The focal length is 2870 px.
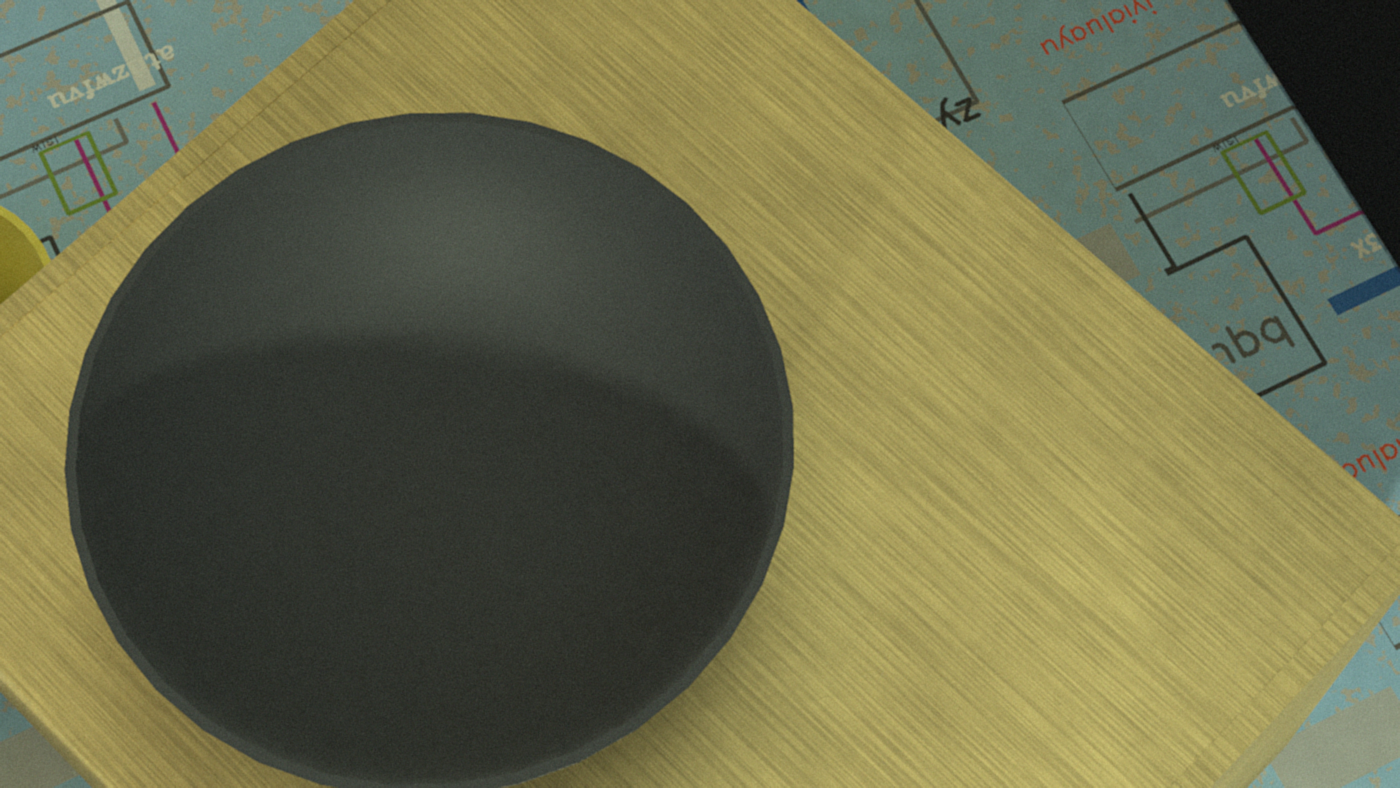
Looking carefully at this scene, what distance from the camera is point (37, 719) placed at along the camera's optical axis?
0.915m

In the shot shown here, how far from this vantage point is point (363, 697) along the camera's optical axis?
2.637 ft

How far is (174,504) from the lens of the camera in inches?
31.98

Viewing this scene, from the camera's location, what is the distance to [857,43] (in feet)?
3.793

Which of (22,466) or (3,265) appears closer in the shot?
(22,466)

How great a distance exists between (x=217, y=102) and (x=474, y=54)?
0.285 metres

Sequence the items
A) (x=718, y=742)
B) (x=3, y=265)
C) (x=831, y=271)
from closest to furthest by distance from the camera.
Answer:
1. (x=718, y=742)
2. (x=831, y=271)
3. (x=3, y=265)

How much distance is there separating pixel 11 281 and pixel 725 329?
36.5 cm

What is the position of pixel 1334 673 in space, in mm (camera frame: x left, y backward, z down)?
(-203, -918, 89)

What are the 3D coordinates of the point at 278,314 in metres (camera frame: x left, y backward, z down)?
(0.123, -0.836, -0.023)

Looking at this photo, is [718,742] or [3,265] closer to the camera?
[718,742]

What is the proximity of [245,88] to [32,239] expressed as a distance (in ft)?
0.526

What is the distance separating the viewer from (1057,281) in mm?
862

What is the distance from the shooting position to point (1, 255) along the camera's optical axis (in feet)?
3.436

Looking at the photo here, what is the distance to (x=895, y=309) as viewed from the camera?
85.9 cm

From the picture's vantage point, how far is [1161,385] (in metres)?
0.850

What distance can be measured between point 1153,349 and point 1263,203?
0.969 feet

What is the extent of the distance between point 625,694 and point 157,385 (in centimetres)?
16.0

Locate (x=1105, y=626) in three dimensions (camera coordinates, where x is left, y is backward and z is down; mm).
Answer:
(-116, -823, 67)

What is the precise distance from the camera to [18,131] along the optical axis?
1.143 metres

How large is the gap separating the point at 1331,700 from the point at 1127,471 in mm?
258

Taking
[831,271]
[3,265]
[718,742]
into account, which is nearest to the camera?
[718,742]
